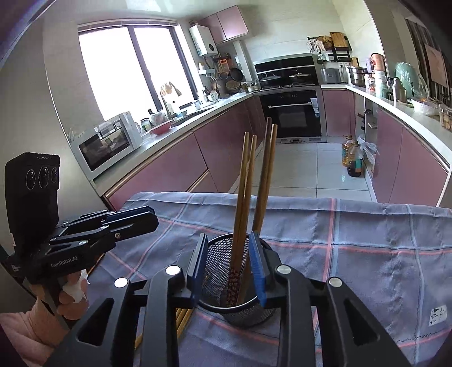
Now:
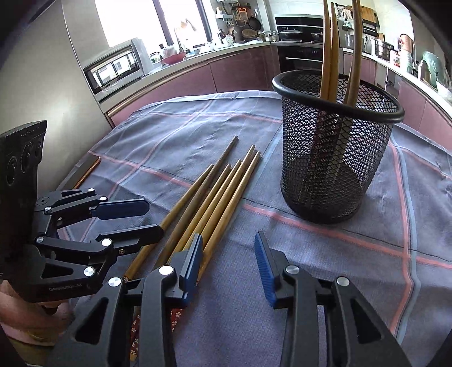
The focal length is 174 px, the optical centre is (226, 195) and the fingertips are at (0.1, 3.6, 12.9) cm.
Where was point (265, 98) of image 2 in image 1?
[224, 206]
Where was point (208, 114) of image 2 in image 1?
[181, 222]
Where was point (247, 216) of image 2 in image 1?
[196, 320]
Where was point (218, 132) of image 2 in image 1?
[185, 248]
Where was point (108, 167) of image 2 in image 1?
[111, 264]
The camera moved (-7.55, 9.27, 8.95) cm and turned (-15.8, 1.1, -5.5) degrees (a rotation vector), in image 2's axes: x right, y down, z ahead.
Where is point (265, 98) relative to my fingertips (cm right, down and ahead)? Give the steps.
In image 1: (224, 206)
Lens distortion: too large to triangulate
Depth ≈ 26.8 cm
Right of the camera ≈ 6.9 cm
Down from the camera ≈ -17.1 cm
Offset = (right, down, depth) − fingertips = (6.9, -17.1, 26.8) − (0.1, 3.6, 12.9) = (6.8, -20.7, 13.9) cm
Is that point where the fingertips would close? no
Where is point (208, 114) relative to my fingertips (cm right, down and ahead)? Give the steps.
In image 1: (181, 222)
Lens distortion: too large to triangulate
Depth ≈ 28.5 cm
Right of the camera ≈ -3.2 cm
Down from the camera ≈ -14.5 cm
Offset = (right, down, depth) − fingertips = (-3.2, -14.5, 28.5) − (0.1, 3.6, 12.9) = (-3.3, -18.1, 15.6) cm
Is that point where the fingertips would close? no
